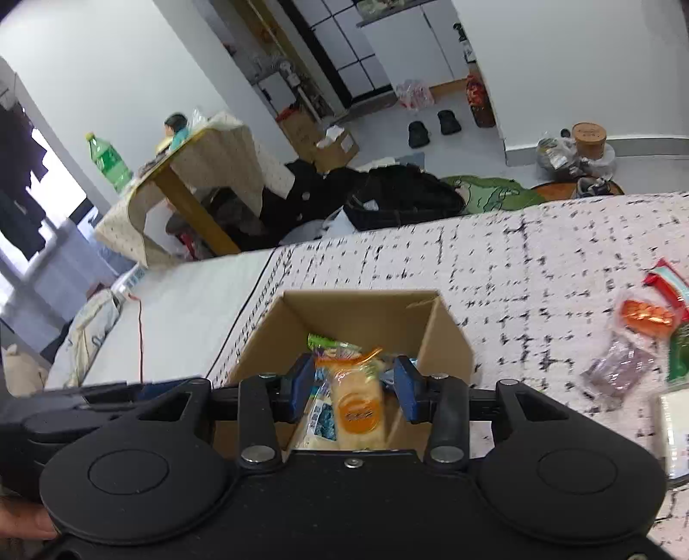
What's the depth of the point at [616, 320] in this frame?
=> 0.197 meters
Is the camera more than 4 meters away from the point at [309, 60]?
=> No
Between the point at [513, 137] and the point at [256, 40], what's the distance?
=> 2.690 meters
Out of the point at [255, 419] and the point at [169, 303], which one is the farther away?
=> The point at [169, 303]
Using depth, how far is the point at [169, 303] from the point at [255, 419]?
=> 0.725 meters
